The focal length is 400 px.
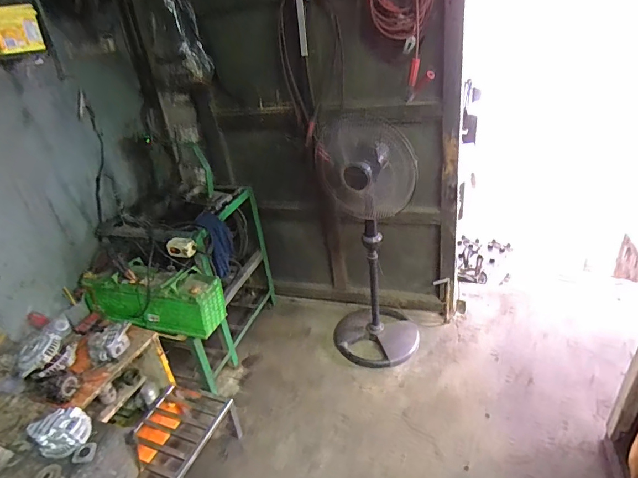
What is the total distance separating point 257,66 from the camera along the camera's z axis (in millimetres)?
1857

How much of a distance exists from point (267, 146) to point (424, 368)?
1.317 meters

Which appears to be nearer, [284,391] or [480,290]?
[284,391]

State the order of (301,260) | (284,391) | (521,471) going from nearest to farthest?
(521,471) → (284,391) → (301,260)

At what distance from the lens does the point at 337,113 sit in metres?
1.748

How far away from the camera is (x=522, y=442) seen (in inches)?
59.55

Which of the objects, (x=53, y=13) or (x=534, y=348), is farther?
(x=534, y=348)

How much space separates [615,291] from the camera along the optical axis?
220.0 centimetres

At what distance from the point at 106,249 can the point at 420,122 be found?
1.508 meters

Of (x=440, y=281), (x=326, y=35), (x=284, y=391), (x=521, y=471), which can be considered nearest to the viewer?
(x=521, y=471)

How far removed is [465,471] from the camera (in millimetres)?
1433

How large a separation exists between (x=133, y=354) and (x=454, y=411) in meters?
1.302

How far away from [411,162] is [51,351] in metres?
1.399

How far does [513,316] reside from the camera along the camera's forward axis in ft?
6.622

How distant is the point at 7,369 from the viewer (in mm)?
1323

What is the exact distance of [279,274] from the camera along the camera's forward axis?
92.34 inches

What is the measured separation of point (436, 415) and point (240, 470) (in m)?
0.809

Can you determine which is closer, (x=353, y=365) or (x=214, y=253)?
(x=214, y=253)

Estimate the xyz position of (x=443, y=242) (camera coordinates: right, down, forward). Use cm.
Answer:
(59.8, 1.6, 192.4)

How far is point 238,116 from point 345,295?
1128 mm

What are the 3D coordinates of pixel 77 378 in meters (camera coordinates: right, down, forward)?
(-0.798, 0.460, 1.320)

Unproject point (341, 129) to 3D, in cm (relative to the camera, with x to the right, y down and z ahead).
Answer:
(8.4, -40.4, 147.4)

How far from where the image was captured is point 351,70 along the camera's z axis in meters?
1.664
